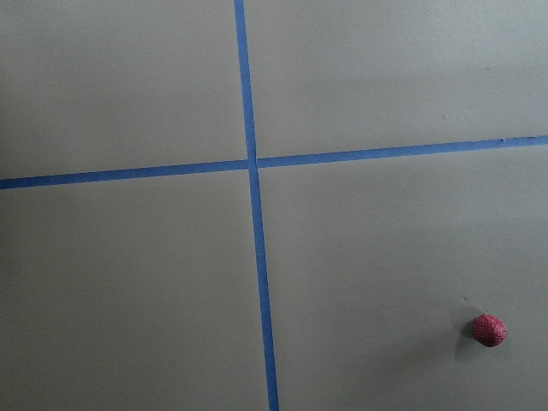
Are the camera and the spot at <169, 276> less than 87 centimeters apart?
yes
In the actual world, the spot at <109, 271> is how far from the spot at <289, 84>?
26.5 centimeters
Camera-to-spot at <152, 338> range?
39.8 centimeters
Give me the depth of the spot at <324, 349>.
40.4 centimeters
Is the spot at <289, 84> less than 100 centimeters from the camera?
yes
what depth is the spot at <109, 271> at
39.9 centimeters
